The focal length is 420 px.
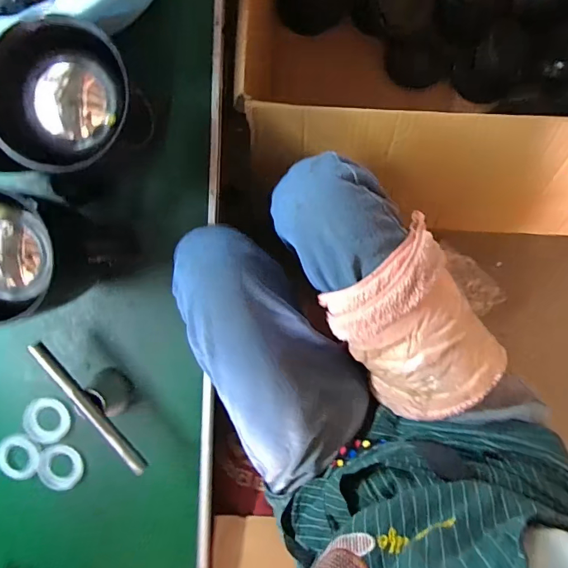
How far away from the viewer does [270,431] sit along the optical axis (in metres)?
0.48

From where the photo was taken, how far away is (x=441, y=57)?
0.81 metres

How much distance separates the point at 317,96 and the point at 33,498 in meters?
0.85

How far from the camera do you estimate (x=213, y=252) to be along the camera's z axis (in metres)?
0.43

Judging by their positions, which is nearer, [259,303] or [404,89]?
[259,303]

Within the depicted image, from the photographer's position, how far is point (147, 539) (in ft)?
2.10

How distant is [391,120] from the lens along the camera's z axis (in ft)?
1.70

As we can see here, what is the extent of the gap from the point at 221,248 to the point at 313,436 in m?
0.23

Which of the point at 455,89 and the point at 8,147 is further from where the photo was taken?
the point at 455,89

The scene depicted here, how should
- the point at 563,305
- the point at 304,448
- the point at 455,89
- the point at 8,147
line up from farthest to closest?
the point at 563,305
the point at 455,89
the point at 304,448
the point at 8,147

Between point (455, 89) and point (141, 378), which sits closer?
point (141, 378)

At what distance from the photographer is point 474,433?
0.45m

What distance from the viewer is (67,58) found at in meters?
0.38

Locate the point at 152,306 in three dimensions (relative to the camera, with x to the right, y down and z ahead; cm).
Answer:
(-17.9, 3.1, 57.7)

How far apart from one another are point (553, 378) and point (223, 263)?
132.1cm

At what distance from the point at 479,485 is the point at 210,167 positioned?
0.46 meters

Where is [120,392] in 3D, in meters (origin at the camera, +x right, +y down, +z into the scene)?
(-0.218, 0.144, 0.564)

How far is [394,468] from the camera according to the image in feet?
1.43

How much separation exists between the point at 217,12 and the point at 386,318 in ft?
1.42

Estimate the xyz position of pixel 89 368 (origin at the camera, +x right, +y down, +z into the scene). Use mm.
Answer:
(-266, 115, 580)

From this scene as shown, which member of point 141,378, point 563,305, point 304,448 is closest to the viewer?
point 304,448

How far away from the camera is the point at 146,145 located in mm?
532

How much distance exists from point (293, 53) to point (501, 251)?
0.84m
